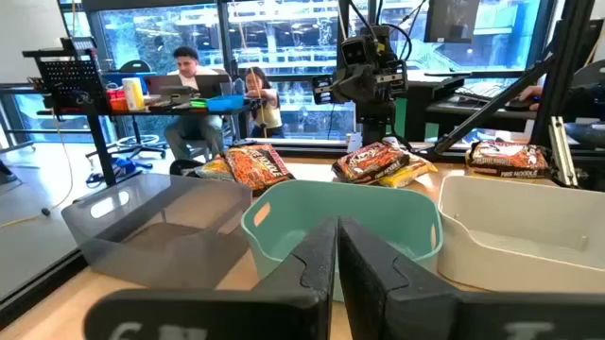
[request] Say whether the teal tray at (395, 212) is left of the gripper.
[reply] no
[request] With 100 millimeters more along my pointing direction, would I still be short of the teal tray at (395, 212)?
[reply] yes
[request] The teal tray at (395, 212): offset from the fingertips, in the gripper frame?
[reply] 108 millimeters to the right / 130 millimeters down / 265 millimeters forward
